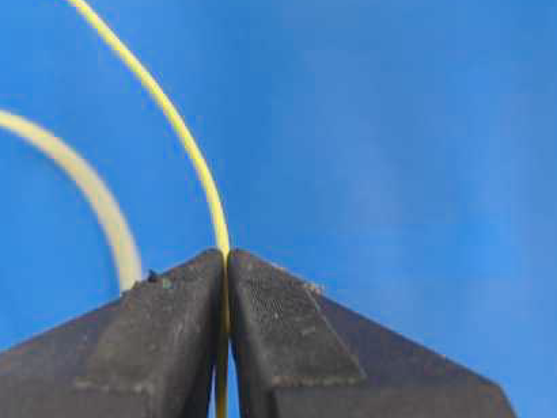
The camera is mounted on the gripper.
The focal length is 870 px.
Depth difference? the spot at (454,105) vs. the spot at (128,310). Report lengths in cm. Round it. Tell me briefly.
Estimated 19 cm.
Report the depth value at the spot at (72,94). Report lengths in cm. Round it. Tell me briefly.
Roughly 26 cm.
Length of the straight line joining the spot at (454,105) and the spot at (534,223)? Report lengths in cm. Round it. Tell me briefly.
About 5 cm apart.
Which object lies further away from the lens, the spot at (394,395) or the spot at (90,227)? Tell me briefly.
It's the spot at (90,227).
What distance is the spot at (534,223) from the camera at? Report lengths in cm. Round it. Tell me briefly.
The spot at (534,223) sits about 29 cm away.
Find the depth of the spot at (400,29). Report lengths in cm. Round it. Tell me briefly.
It's 29 cm away.
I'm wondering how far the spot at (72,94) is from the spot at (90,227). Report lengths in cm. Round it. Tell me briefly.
Estimated: 4 cm.
